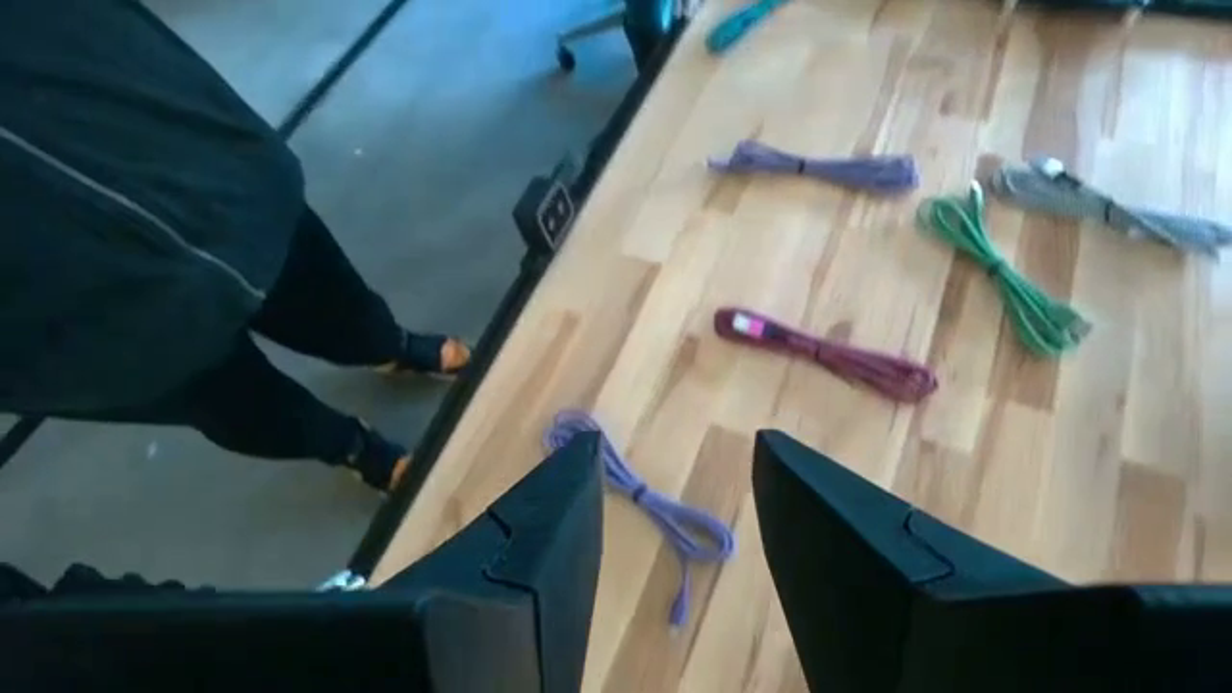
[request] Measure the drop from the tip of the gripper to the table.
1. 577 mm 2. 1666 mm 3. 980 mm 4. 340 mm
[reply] 4
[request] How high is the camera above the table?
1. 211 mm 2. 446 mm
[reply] 2
